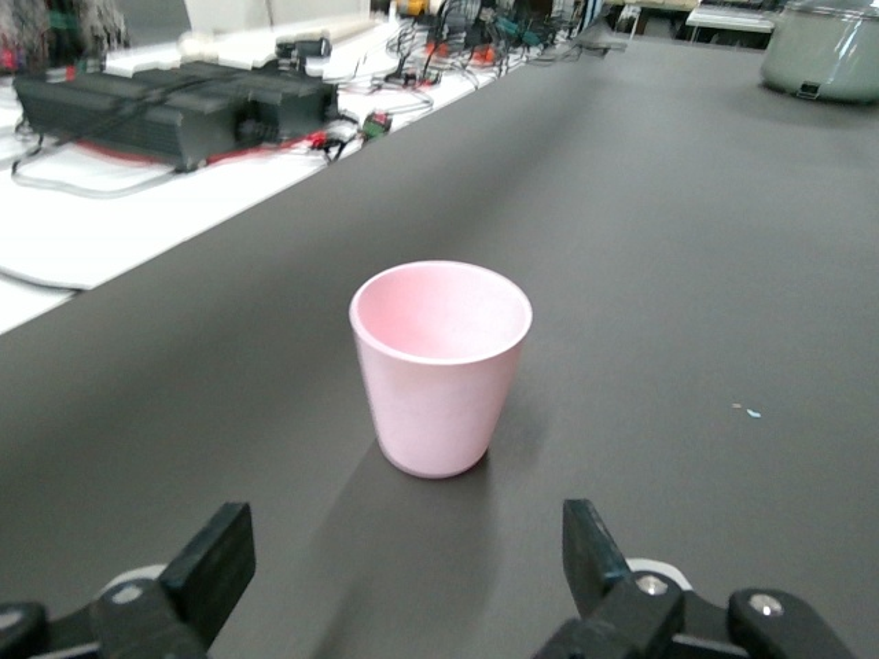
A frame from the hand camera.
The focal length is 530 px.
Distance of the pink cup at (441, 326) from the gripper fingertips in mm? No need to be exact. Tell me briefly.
Estimated at 121 millimeters.

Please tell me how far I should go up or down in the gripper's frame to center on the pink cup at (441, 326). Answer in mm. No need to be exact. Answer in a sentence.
The gripper should go 58 millimeters up.

